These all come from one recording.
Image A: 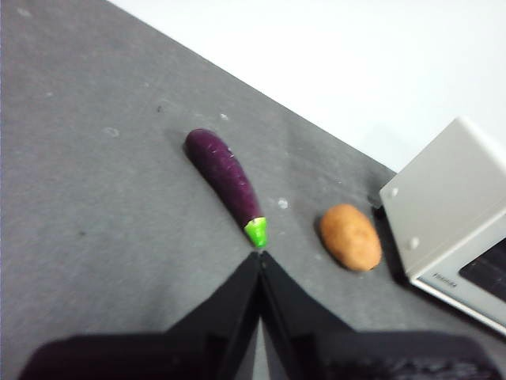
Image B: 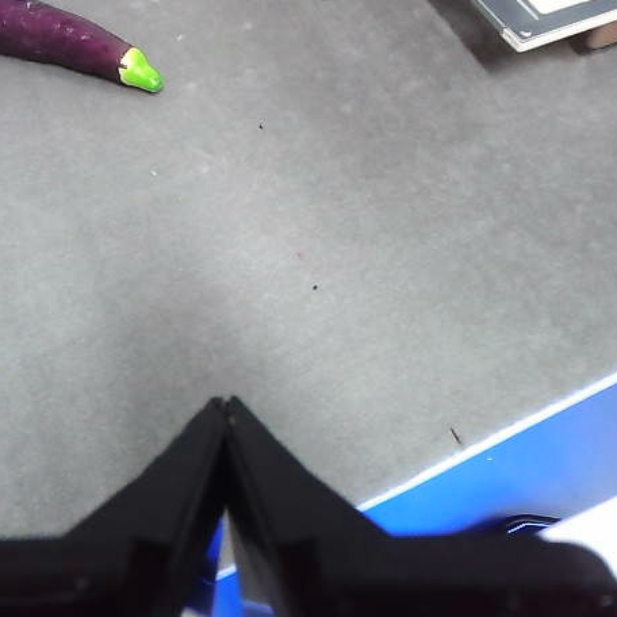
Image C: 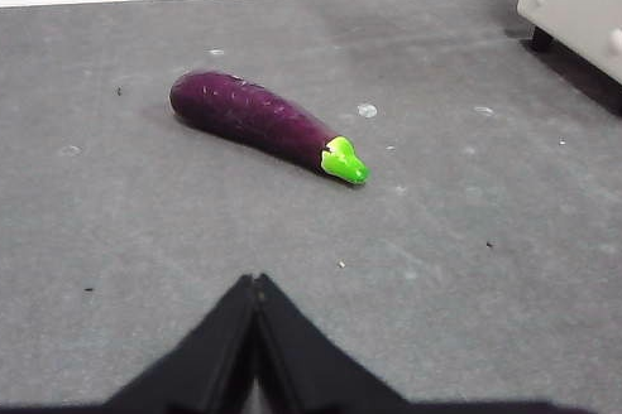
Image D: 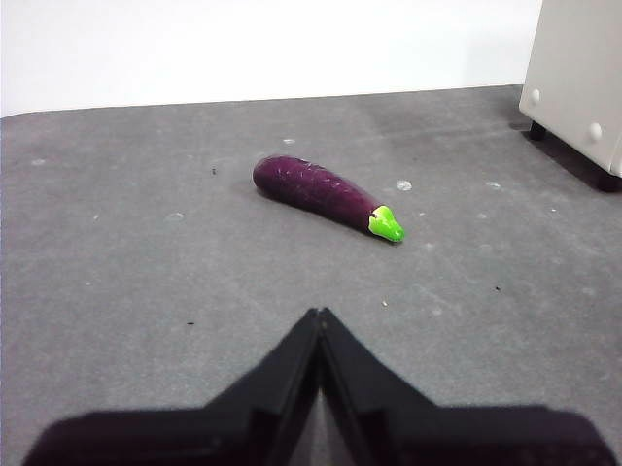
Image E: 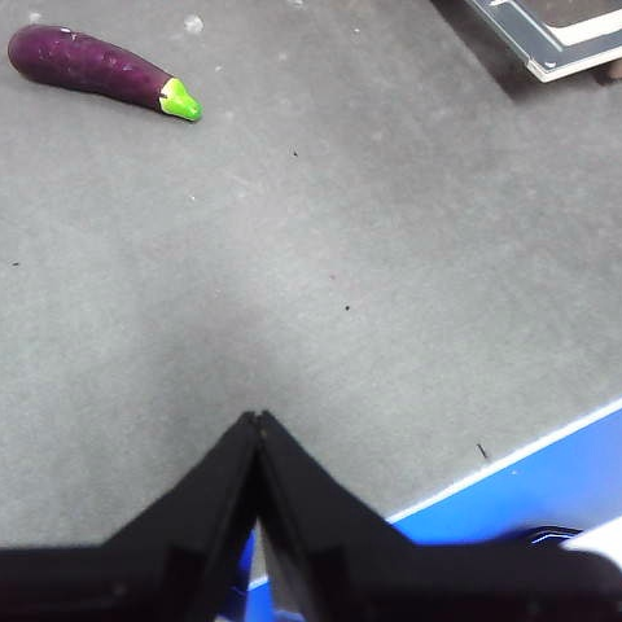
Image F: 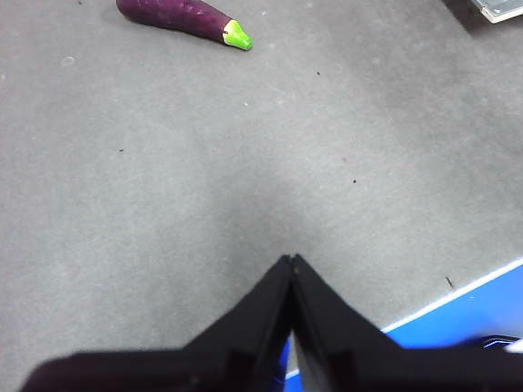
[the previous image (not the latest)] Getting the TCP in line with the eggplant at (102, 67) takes 118 mm to the left and 87 mm up.
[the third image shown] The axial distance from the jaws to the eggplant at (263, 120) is 270 mm.
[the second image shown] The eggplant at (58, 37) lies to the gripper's left.
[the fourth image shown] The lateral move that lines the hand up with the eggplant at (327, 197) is 6 mm to the right.
